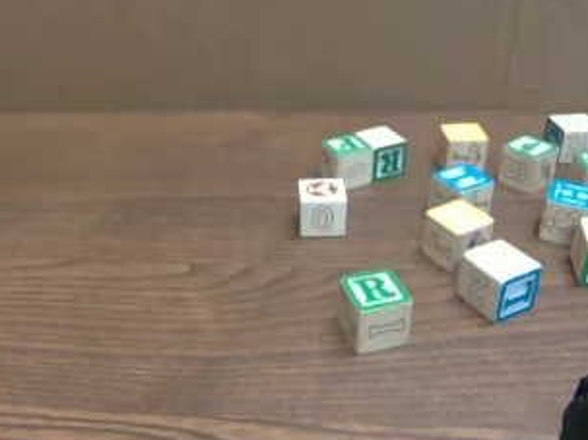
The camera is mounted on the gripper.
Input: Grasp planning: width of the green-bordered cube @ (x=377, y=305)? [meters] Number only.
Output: 0.040
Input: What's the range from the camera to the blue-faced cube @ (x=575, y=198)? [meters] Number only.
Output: 0.394
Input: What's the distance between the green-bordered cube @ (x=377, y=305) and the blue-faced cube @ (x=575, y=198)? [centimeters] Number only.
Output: 16.9
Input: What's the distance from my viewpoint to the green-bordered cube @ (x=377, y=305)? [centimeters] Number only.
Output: 31.8
